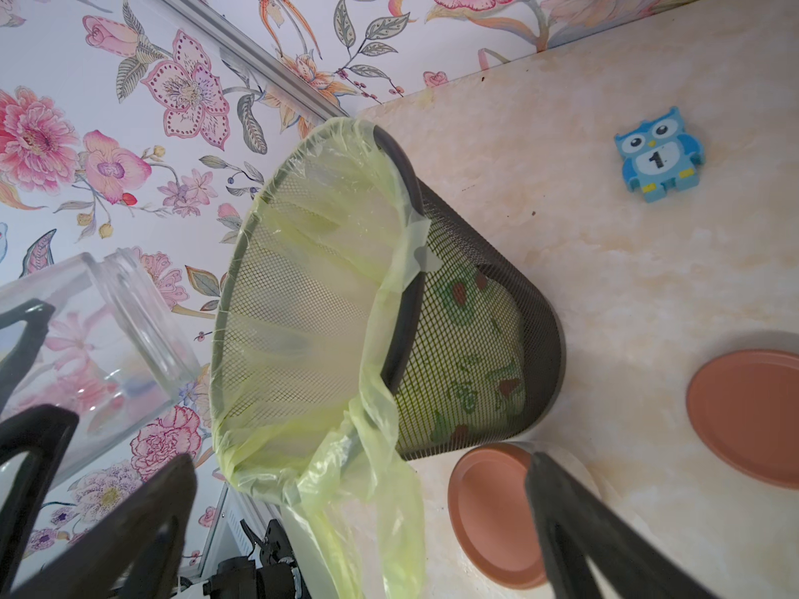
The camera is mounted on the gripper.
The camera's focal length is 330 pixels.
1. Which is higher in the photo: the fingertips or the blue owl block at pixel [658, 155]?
The blue owl block at pixel [658, 155].
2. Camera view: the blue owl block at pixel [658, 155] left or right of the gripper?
Right.
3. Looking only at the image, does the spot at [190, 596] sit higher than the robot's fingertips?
No.
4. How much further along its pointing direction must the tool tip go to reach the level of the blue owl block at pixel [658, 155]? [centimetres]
25.4 cm.
